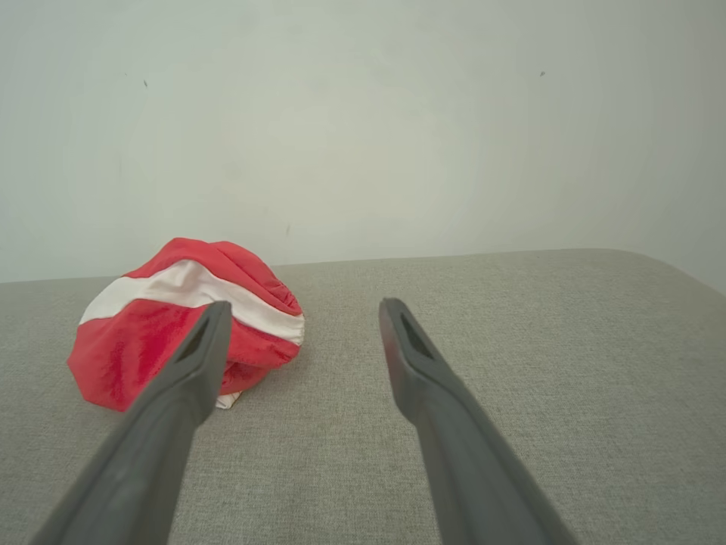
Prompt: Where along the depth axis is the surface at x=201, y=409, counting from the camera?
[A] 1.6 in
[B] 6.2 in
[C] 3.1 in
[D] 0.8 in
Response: [C] 3.1 in

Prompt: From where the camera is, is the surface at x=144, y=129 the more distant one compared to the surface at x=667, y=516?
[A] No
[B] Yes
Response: [B] Yes

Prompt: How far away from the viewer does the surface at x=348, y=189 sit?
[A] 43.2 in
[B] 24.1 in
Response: [B] 24.1 in

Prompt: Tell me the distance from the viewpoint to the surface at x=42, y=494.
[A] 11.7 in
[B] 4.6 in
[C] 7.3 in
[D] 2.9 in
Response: [C] 7.3 in

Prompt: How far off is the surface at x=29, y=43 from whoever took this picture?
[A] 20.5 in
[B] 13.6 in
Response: [A] 20.5 in

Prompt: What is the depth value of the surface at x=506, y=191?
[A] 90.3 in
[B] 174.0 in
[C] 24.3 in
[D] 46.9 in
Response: [C] 24.3 in

